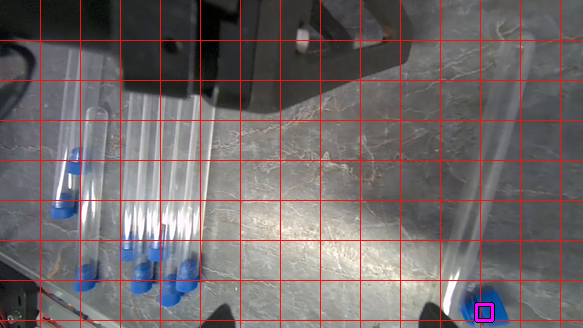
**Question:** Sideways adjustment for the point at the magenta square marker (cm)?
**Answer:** right: 8.7

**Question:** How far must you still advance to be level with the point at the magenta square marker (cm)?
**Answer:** 3.3

